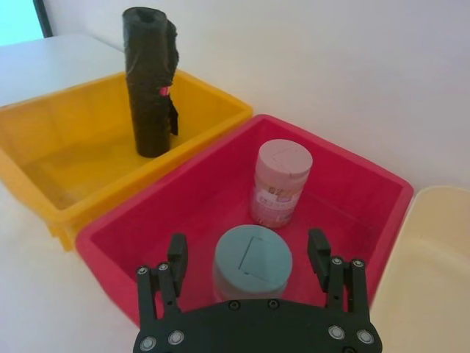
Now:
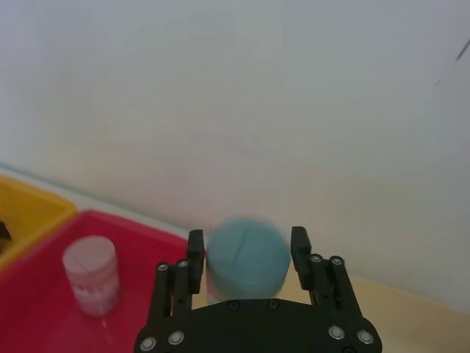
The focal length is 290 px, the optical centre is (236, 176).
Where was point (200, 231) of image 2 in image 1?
moved
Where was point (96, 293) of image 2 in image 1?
[284, 201]
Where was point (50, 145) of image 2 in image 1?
[213, 49]
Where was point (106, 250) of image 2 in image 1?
[303, 155]
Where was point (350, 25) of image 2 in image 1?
out of view
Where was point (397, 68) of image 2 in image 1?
out of view
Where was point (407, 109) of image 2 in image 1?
out of view
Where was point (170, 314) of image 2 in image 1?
on the gripper
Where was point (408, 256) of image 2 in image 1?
out of view
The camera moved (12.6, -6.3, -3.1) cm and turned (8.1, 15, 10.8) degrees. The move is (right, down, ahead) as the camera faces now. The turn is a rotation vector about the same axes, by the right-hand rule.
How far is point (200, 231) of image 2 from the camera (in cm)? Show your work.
In image 1: it moved, so can't triangulate
Depth ≈ 16.8 cm
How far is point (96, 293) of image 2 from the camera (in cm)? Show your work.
In image 1: (284, 201)
Lens distortion: small
With the camera's turn undone = (284, 201) rotated by (-8.1, -15, -10.8) degrees = (216, 240)
Shift in x = 216 - 96 = 120 px
Pixels from centre = 216 - 236 = -20 px
Depth = (focal length · move right - pixels from centre · move ahead) / shift = (290 · 12.6 - (-20) · (-3.1)) / 120 = (3654 - 62) / 120 = 3592 / 120 = 29.9 cm
